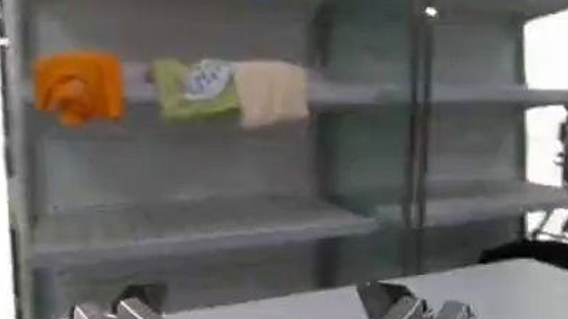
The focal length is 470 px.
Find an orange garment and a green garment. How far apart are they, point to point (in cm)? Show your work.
Orange garment: pixel (77, 79), depth ≈ 99.7 cm
Green garment: pixel (181, 108), depth ≈ 107.6 cm
Offset in the image plane ≈ 21.9 cm
Depth offset = 107.6 − 99.7 = 7.9 cm
Straight-line distance = √(offset in the image plane² + depth offset²) = √(21.9² + 7.9²) = 23.3 cm
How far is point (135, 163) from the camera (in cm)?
143.8
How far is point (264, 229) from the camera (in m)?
1.20
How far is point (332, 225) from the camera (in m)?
1.26
